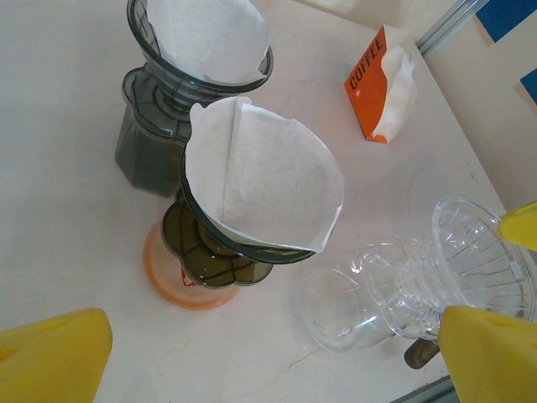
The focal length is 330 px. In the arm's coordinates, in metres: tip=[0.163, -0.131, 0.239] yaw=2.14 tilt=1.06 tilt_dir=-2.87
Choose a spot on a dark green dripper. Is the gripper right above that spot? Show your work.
Dark green dripper: at (214, 252)
Spot straight below the gripper: (144, 370)
Error right in the image ≈ 0.023 m
Error up in the image ≈ 0.074 m
Image right, in the arm's axes = (cos(yaw), sin(yaw)) = (cos(2.14), sin(2.14)) = (-0.539, 0.842)
Image up, in the arm's axes = (-sin(yaw), cos(yaw)) = (-0.842, -0.539)
Move = error right × image right + error up × image up = 0.023 × (-0.539, 0.842) + 0.074 × (-0.842, -0.539) = (-0.075, -0.021) m
Target = tip + move = (0.163, -0.131) + (-0.075, -0.021) = (0.088, -0.152) m
Distance to move = √((-0.075)² + (-0.021)²) = 0.078 m
Lined up (within 0.02 m)? 0.078 ≥ 0.02, so no
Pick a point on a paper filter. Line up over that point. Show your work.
Paper filter: at (264, 180)
Spot straight below the gripper: (144, 370)
Error right in the image ≈ 0.041 m
Error up in the image ≈ 0.116 m
Image right, in the arm's axes = (cos(yaw), sin(yaw)) = (cos(2.14), sin(2.14)) = (-0.539, 0.842)
Image up, in the arm's axes = (-sin(yaw), cos(yaw)) = (-0.842, -0.539)
Move = error right × image right + error up × image up = 0.041 × (-0.539, 0.842) + 0.116 × (-0.842, -0.539) = (-0.120, -0.028) m
Target = tip + move = (0.163, -0.131) + (-0.120, -0.028) = (0.043, -0.159) m
Distance to move = √((-0.120)² + (-0.028)²) = 0.123 m
Lined up before moving (within 0.02 m)? 0.123 ≥ 0.02, so no
